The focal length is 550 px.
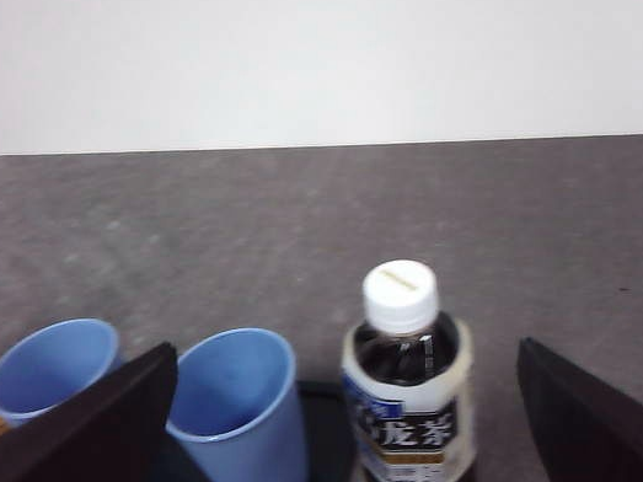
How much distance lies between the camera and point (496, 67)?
0.671 meters

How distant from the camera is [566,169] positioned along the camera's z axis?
25.39 inches

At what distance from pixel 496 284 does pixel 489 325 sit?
0.175 ft

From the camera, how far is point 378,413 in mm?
244

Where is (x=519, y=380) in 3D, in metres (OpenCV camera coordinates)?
(0.044, 0.031, 0.121)

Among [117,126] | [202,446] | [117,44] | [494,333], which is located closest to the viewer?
[202,446]

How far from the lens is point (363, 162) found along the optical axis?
2.440 feet

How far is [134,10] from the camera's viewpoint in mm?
737

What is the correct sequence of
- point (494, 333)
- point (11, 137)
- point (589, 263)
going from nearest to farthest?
point (494, 333), point (589, 263), point (11, 137)

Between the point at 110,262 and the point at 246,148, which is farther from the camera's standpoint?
the point at 246,148

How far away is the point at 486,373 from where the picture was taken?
43.9 centimetres

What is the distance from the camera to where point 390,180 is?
697 millimetres

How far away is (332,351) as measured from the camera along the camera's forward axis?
0.486 metres

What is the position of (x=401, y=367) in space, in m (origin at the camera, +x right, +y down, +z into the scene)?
(0.034, 0.054, 0.236)

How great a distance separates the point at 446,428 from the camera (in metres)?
0.245

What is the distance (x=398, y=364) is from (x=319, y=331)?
0.275 meters

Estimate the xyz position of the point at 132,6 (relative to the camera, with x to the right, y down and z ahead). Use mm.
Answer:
(-247, -307, 734)

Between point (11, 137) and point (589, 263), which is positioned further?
point (11, 137)

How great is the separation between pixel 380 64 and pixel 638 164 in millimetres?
331

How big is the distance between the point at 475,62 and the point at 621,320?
36.6cm

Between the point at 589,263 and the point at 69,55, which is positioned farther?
the point at 69,55

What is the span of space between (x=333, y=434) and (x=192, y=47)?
555 millimetres

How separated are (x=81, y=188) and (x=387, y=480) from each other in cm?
68.5
